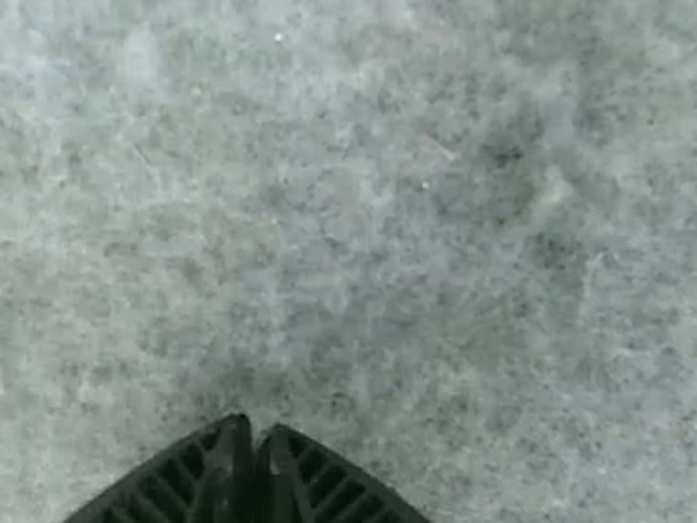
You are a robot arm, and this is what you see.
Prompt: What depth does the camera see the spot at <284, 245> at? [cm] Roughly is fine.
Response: Maybe 12 cm.

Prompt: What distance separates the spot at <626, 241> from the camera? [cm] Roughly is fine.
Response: That's 13 cm.

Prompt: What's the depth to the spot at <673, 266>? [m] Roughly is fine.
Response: 0.13 m from the camera.

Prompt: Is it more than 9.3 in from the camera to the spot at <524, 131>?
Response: nope

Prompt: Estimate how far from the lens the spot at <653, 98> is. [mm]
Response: The spot at <653, 98> sits about 132 mm away.

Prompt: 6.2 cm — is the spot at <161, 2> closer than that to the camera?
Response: nope

